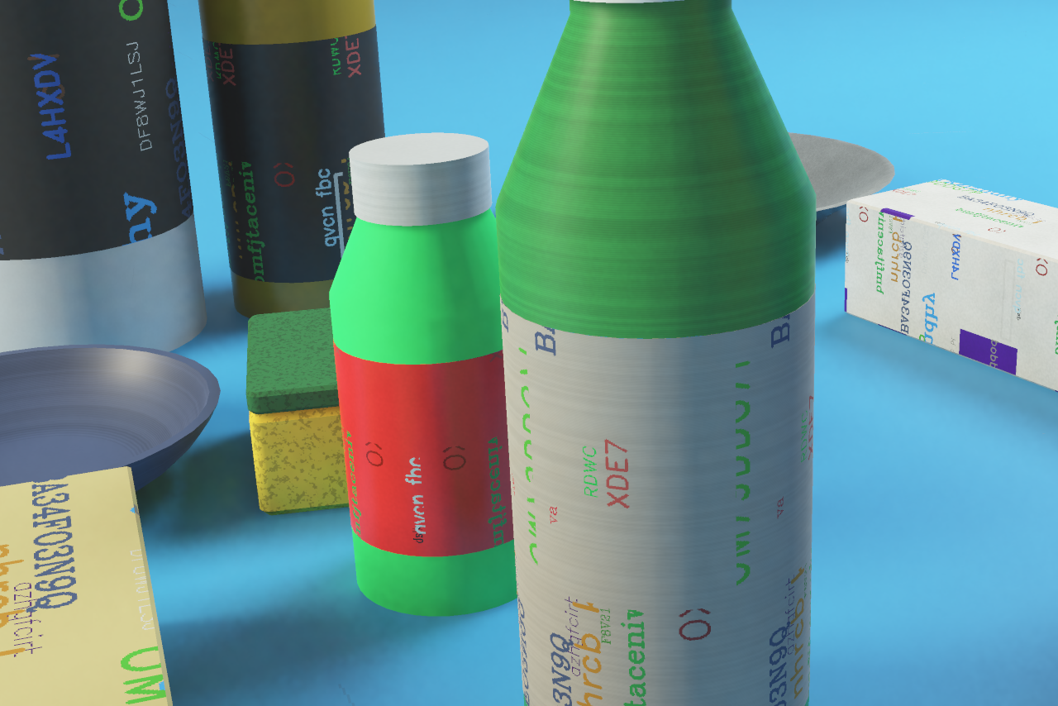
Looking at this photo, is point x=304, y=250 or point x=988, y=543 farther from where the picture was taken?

Point x=304, y=250

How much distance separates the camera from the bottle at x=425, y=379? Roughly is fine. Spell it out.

Thirty-three centimetres

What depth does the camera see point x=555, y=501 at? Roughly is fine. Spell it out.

Twenty-six centimetres

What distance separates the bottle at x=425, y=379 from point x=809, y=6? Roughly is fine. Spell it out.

Ninety-two centimetres

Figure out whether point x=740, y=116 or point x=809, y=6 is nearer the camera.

Point x=740, y=116

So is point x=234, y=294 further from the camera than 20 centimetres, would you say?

Yes

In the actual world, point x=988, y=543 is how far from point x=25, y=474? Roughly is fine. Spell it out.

Twenty-five centimetres

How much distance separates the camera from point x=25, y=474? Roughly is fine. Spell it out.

Forty-three centimetres

